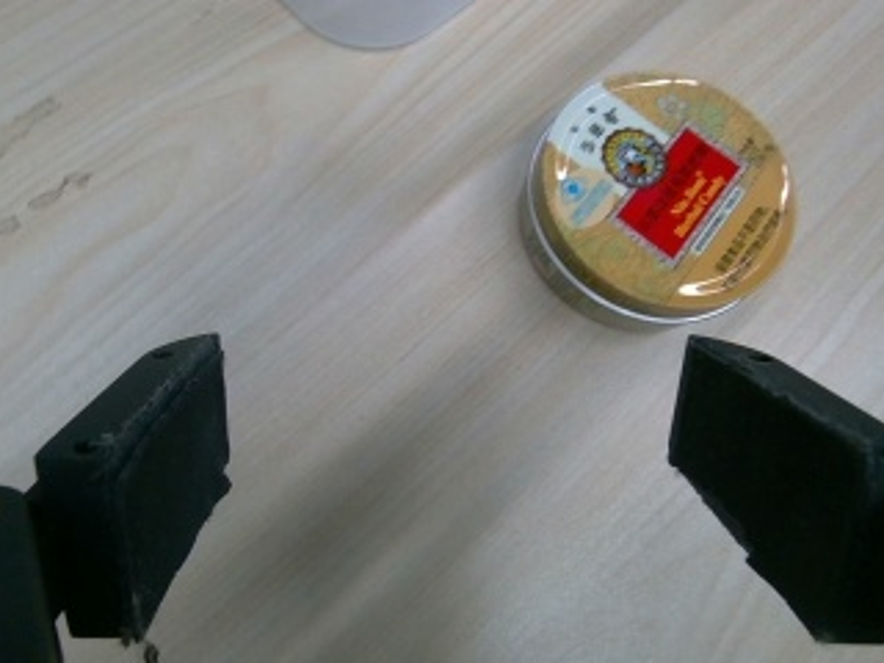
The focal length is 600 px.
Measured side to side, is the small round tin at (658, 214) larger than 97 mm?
nope
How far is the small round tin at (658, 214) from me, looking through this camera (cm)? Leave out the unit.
15.4
